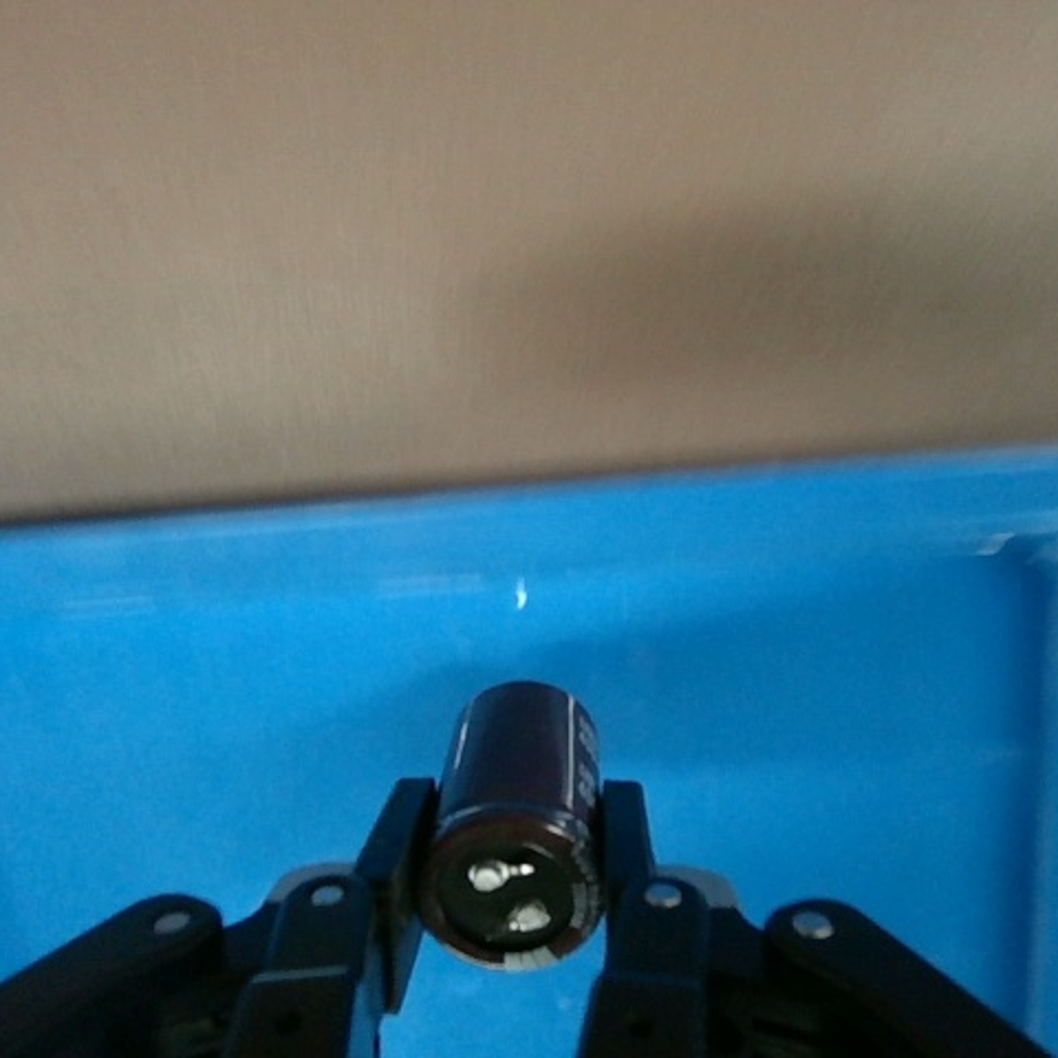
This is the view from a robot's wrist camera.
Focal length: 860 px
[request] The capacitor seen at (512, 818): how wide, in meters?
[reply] about 0.027 m
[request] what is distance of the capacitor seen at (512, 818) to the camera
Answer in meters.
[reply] about 0.132 m
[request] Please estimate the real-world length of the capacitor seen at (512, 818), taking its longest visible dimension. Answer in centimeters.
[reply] about 5.2 cm
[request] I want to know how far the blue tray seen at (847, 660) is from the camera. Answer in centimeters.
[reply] about 19.4 cm
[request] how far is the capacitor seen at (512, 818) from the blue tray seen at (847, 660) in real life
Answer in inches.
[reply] about 3.8 in
